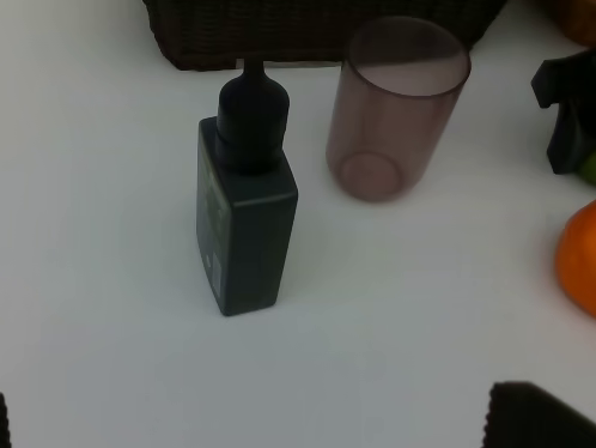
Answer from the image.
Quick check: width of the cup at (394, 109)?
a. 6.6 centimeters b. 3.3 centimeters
a
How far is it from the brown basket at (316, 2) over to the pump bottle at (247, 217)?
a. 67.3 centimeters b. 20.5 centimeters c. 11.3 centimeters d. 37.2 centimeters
b
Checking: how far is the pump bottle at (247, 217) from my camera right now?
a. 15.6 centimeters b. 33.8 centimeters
b
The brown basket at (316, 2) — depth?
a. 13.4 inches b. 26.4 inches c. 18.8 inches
c
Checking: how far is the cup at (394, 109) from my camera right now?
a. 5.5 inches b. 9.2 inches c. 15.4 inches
c
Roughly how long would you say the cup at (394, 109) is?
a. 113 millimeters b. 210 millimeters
a
